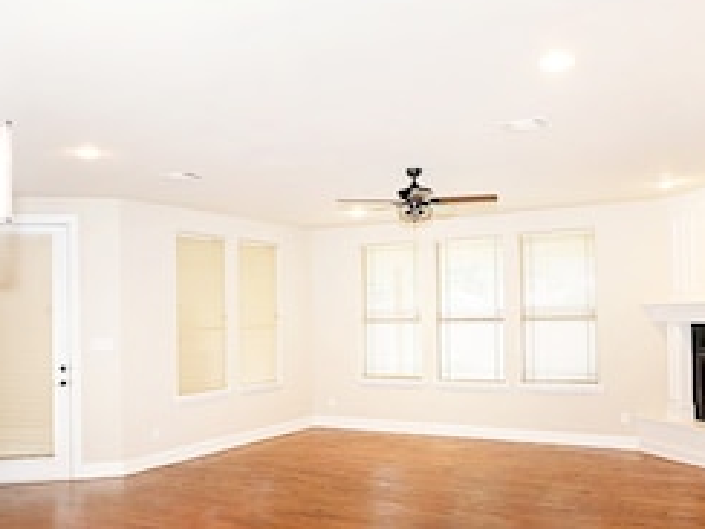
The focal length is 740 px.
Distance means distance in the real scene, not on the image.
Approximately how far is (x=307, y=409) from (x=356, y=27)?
7.23 meters

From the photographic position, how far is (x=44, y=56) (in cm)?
332

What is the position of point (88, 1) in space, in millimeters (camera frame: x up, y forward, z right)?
(979, 2779, -998)

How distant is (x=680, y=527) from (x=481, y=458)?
103 inches

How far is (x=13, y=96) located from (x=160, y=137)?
41.8 inches

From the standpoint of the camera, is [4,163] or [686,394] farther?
[686,394]

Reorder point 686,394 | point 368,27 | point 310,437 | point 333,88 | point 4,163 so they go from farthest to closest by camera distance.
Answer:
1. point 310,437
2. point 686,394
3. point 333,88
4. point 368,27
5. point 4,163

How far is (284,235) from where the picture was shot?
30.8ft

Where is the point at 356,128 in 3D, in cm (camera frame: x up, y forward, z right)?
(84, 470, 1)

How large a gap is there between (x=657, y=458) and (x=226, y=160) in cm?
520

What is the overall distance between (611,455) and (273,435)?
12.6ft

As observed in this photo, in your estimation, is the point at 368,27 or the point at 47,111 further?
the point at 47,111

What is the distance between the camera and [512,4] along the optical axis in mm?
2891

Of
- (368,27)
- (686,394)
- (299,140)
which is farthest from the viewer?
(686,394)

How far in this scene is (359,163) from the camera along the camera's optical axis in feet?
18.8

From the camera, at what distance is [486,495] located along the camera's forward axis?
240 inches

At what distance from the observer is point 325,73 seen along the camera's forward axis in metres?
3.66

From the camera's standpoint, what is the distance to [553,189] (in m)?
7.10

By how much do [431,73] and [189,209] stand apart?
475 centimetres

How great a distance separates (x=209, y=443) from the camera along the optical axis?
798 centimetres

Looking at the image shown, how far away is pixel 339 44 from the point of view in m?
3.28

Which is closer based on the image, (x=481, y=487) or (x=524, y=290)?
(x=481, y=487)

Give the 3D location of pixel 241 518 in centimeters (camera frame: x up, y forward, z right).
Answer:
(-191, 543, -84)
